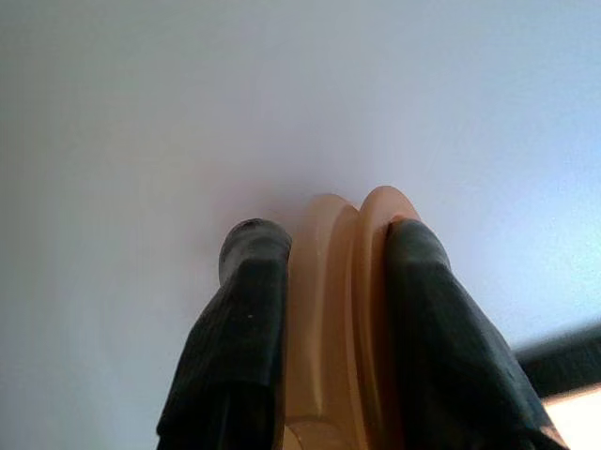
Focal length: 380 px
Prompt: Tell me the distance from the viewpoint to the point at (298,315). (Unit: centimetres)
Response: 7.0 centimetres.

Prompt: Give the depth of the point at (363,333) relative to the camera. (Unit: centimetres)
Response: 6.6 centimetres.

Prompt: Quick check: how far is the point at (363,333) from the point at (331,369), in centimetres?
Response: 0.8 centimetres.

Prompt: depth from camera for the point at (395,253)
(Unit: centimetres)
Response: 7.5 centimetres.

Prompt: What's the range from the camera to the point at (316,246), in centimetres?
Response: 8.1 centimetres.

